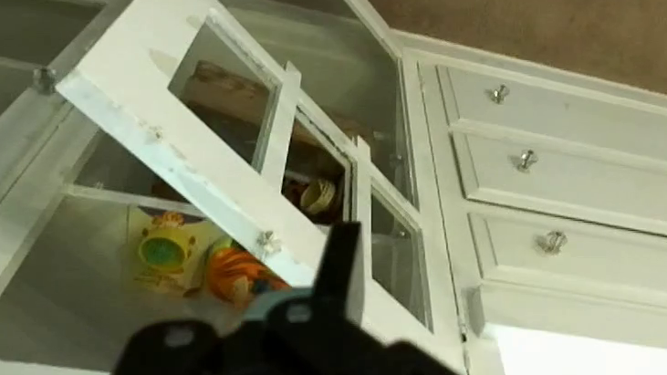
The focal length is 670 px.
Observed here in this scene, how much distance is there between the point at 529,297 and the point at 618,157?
0.467 metres

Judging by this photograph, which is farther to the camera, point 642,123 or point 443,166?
point 642,123

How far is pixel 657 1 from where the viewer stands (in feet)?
4.501

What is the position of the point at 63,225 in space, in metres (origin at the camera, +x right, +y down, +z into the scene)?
(-0.326, 0.046, 0.875)

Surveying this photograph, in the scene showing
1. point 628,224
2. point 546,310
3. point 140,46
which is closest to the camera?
point 140,46

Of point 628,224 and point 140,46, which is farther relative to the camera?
point 628,224

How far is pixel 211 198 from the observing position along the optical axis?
526 mm

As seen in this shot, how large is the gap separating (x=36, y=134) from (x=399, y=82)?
2.166ft

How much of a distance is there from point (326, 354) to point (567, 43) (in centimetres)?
147.8

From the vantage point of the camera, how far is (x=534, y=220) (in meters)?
0.972

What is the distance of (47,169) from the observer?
0.846 meters

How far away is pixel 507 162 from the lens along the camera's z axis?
1076mm

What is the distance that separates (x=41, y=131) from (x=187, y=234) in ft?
0.737

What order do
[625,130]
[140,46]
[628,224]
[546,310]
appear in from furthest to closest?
[625,130] → [628,224] → [546,310] → [140,46]

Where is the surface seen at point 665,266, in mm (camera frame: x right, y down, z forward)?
(487, 118, 937)

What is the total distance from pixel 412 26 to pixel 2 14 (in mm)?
768

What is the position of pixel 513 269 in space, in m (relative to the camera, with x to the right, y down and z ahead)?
(0.238, 0.109, 0.867)

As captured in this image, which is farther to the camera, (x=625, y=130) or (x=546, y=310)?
(x=625, y=130)

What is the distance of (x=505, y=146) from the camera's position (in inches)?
44.23

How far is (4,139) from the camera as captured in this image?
0.866 metres

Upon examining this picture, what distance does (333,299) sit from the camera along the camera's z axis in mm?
125

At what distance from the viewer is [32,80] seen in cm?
106.2

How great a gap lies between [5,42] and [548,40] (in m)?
1.047
